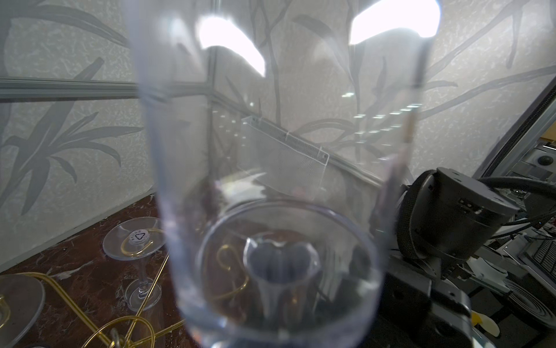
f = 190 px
Distance, the spot at pixel (410, 190) to the spot at pixel (113, 145)? (in m) Roughly is fine.
0.79
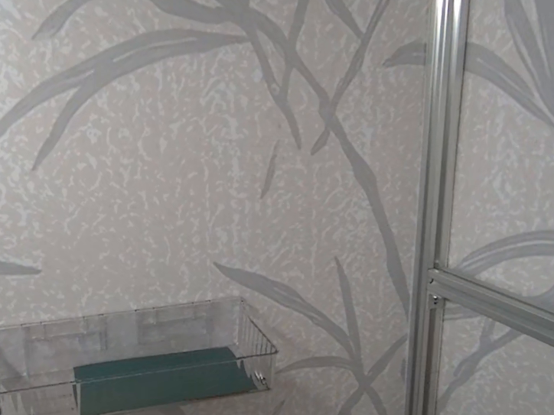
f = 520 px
Distance, the spot at pixel (337, 162) to the spot at pixel (548, 196)? (in m) Roughly is fine.
0.25
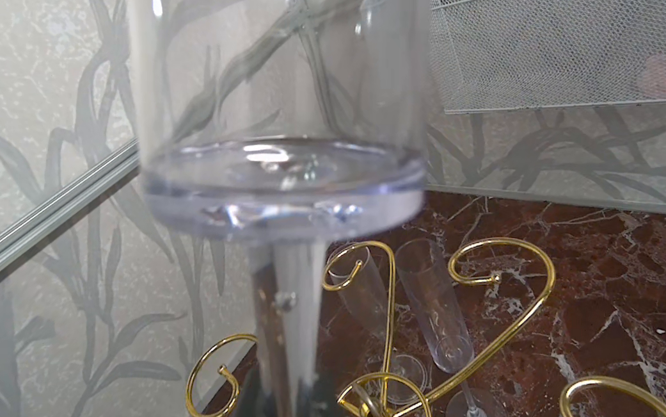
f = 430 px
Distance, the spot at pixel (288, 8) to the spot at pixel (496, 31)? (in m) Roughly is fine.
0.70
